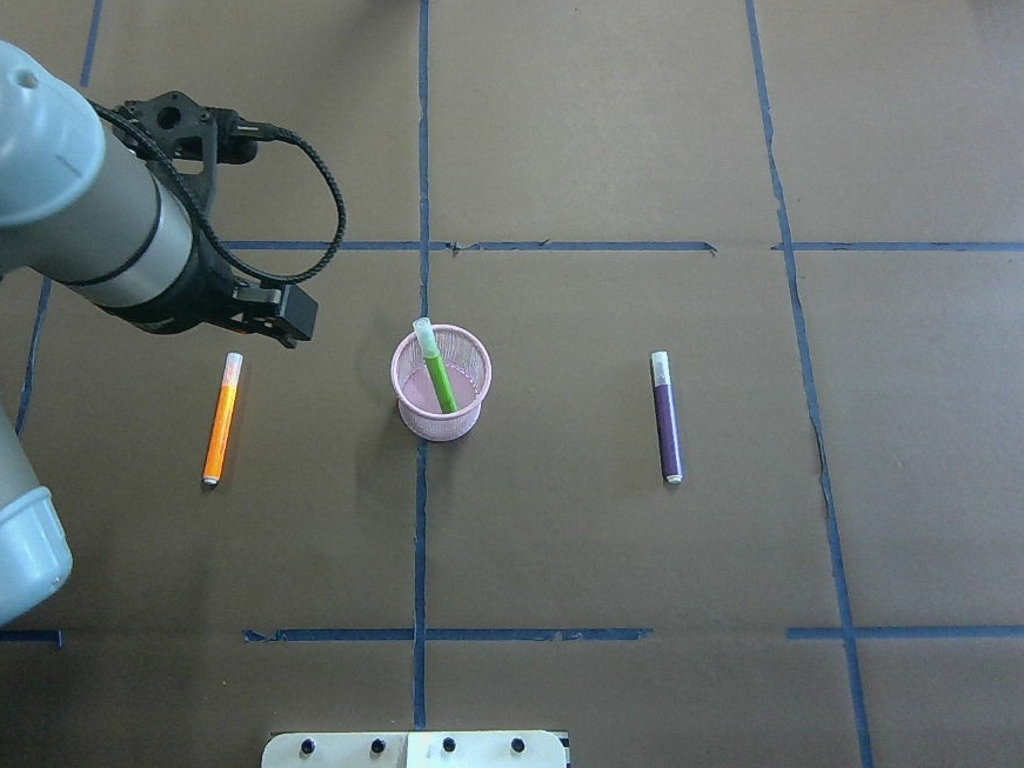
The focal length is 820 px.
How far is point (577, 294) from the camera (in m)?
0.881
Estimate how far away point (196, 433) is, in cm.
82.2
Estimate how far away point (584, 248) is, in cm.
89.6
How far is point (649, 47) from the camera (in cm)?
99.2
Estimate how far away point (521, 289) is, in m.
0.884
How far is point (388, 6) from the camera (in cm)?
101.6
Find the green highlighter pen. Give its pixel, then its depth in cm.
(423, 331), 75.1 cm
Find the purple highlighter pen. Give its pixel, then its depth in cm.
(668, 425), 81.8 cm
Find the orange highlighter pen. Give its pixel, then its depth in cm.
(232, 369), 84.1 cm
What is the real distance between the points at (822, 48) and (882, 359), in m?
0.397
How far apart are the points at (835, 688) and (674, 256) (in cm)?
44.6
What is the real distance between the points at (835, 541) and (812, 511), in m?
0.034
